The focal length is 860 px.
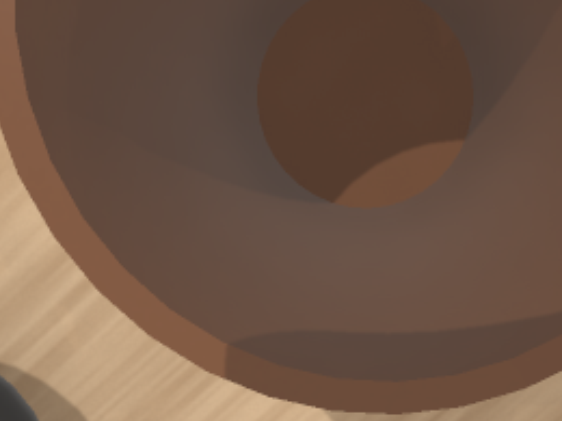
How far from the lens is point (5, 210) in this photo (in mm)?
175

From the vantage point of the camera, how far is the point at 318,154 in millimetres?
166

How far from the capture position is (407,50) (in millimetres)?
163

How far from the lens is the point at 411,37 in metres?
0.163

